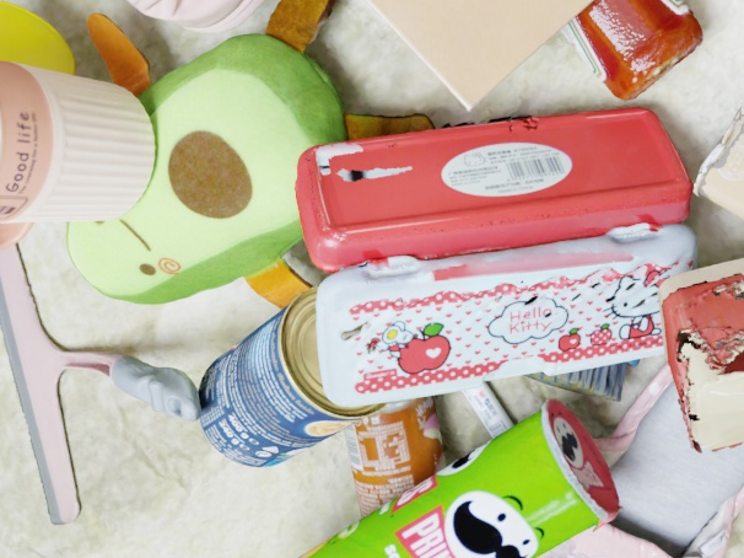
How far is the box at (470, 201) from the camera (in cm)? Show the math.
Edges: (297, 213), (681, 160)
Physical span ~ 20.2 cm
Span in pixels = sqrt((681 - 297)**2 + (213 - 160)**2) = 388 px
Focal length ~ 1130 px
Depth = focal length * physical span / span in pixels = 1130 * 20.2 / 388 = 58.8 cm
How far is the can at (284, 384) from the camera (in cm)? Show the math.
Edges: (315, 290), (238, 462)
Physical span ~ 10.7 cm
Span in pixels = sqrt((315 - 238)**2 + (462 - 290)**2) = 188 px
Depth = focal length * physical span / span in pixels = 1130 * 10.7 / 188 = 64.3 cm
